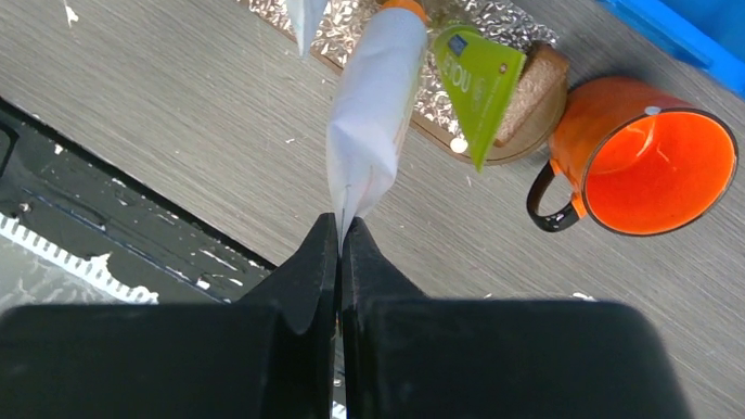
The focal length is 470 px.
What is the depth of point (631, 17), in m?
0.286
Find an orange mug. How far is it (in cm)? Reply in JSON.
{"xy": [642, 148], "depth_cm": 35.7}
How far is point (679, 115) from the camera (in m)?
0.298
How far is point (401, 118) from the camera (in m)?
0.166
